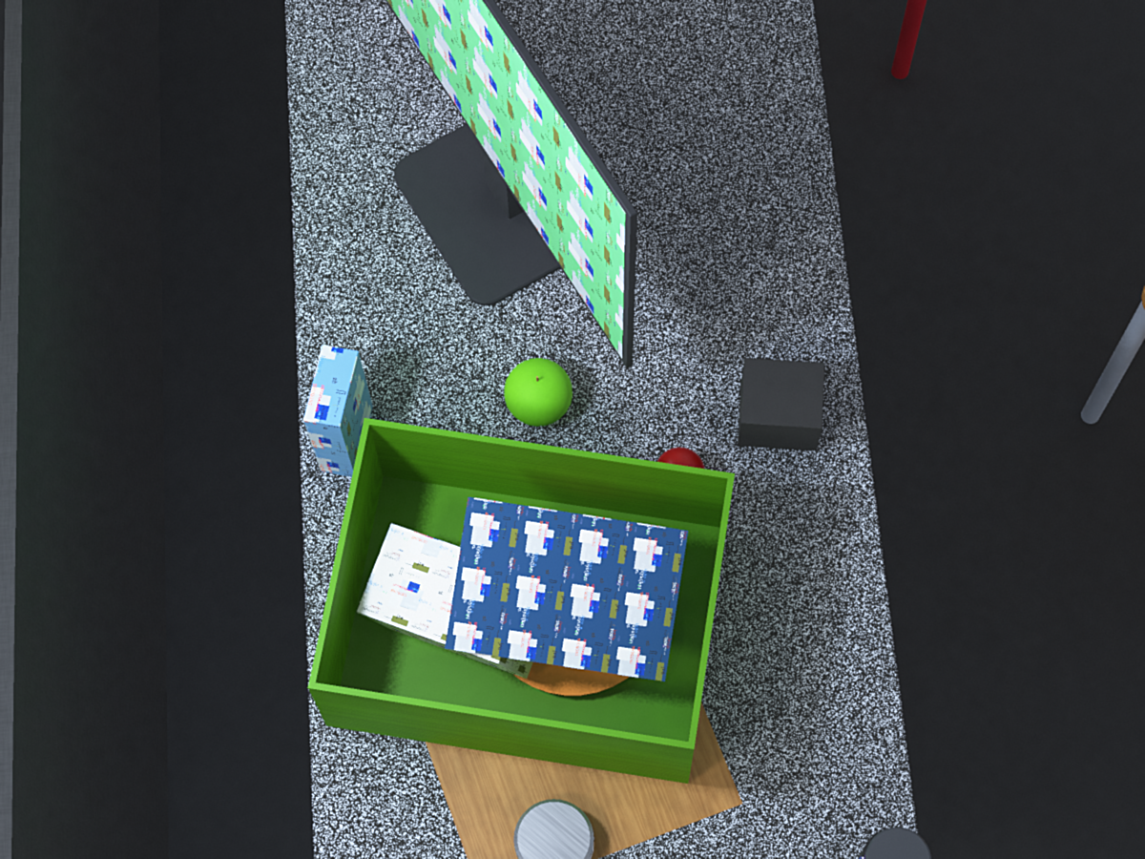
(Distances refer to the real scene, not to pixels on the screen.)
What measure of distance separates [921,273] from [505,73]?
143.3 centimetres

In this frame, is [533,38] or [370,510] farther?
[533,38]

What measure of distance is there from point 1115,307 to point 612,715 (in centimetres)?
142.4

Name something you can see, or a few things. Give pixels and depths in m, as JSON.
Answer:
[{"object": "monitor", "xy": [514, 173], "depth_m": 2.518}, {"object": "book", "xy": [566, 589], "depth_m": 2.412}]

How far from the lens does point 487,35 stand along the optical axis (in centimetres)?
230.6

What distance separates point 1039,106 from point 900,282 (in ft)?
1.28

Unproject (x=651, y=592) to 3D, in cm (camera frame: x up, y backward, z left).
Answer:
(-17.1, -241.7, -8.3)

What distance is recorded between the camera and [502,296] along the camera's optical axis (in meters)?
2.69

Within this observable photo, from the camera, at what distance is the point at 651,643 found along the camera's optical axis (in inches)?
95.14

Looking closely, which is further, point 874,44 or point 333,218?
point 874,44

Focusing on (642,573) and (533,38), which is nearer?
(642,573)

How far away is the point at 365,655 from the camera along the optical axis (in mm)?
2548

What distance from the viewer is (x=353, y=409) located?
2.53 metres

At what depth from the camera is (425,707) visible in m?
2.36

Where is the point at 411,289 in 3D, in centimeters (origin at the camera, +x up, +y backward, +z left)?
(16.4, -270.6, 18.9)

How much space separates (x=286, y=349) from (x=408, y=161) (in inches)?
34.75

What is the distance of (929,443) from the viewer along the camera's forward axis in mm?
3511

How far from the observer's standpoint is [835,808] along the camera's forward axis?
2.48 metres
